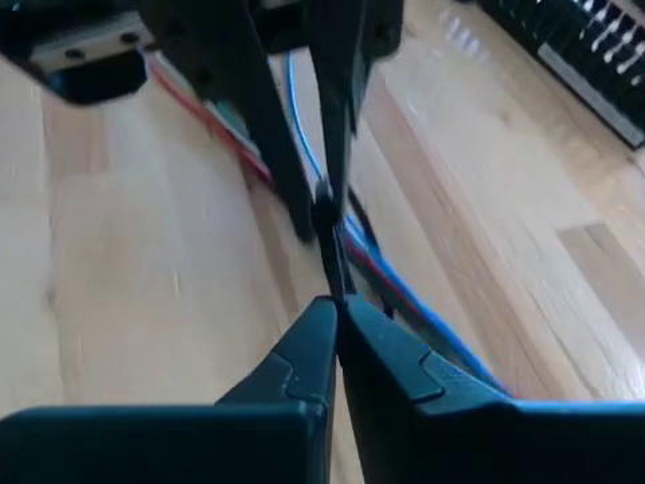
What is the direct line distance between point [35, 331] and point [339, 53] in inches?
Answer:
Approximately 5.9 inches
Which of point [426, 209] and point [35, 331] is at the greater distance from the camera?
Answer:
Point [426, 209]
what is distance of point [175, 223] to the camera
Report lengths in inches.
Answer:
Approximately 7.9 inches
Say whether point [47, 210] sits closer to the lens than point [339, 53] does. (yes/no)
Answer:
No
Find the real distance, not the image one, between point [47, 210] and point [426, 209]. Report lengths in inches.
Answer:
Approximately 7.5 inches
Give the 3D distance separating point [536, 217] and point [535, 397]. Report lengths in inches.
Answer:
Approximately 4.4 inches
